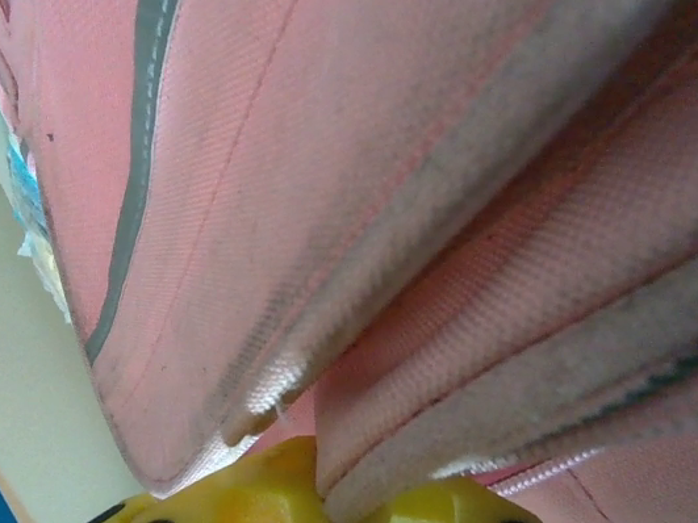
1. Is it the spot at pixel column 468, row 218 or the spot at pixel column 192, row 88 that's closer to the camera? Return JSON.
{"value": "spot at pixel column 468, row 218"}
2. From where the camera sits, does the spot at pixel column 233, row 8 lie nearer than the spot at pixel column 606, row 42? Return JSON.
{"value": false}
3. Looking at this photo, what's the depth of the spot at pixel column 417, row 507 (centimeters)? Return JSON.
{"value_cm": 7.0}
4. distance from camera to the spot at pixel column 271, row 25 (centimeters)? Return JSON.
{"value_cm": 8.4}
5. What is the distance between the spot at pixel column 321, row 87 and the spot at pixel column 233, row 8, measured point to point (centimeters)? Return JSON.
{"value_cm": 2.5}
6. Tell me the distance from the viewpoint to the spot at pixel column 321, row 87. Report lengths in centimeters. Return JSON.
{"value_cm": 7.9}
